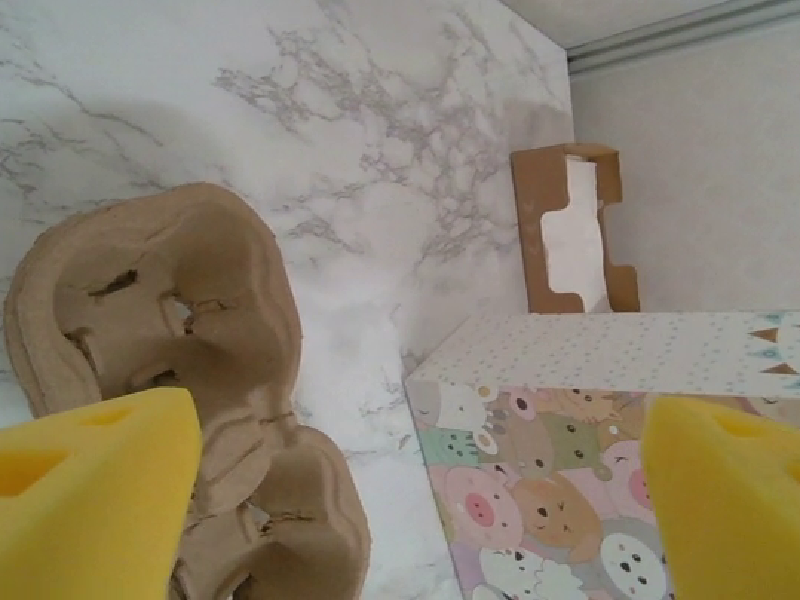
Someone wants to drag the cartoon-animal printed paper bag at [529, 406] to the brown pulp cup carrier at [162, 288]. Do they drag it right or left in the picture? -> left
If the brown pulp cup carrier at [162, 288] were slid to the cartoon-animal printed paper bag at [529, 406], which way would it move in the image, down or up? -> down
